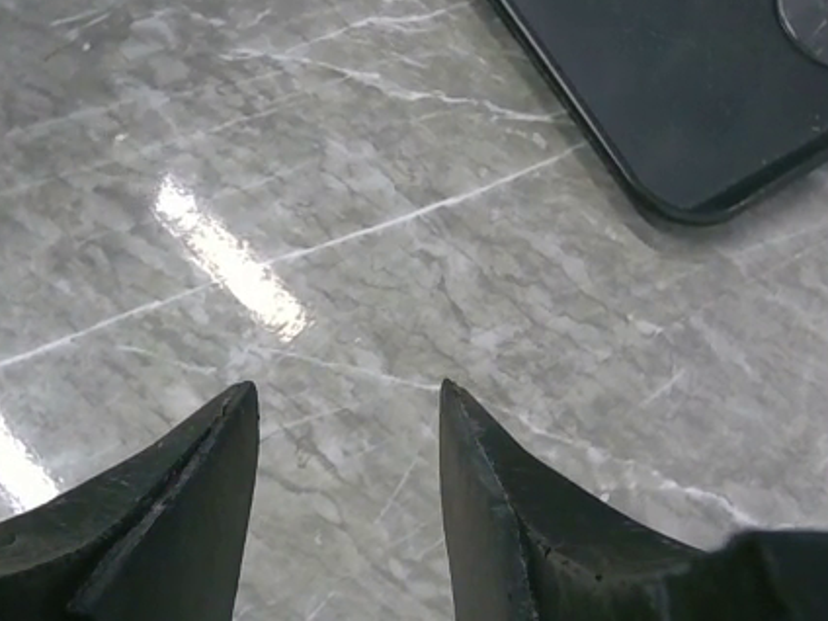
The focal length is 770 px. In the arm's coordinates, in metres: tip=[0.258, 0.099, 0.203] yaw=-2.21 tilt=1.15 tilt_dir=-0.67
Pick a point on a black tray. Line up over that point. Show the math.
Black tray: at (637, 0)
Where the gripper would land: (340, 470)
Gap right in the image ≈ 0.155 m
Gap up in the image ≈ 0.245 m
Image right, in the arm's axes = (cos(yaw), sin(yaw)) = (cos(-2.21), sin(-2.21)) = (-0.597, -0.803)
Image up, in the arm's axes = (-sin(yaw), cos(yaw)) = (0.803, -0.597)
Move = gap right × image right + gap up × image up = 0.155 × (-0.597, -0.803) + 0.245 × (0.803, -0.597) = (0.104, -0.271) m
Target = tip + move = (0.258, 0.099) + (0.104, -0.271) = (0.362, -0.172) m
Length of the move = √(0.104² + (-0.271)²) = 0.290 m
Lined up already (within 0.02 m)? 0.290 ≥ 0.02, so no
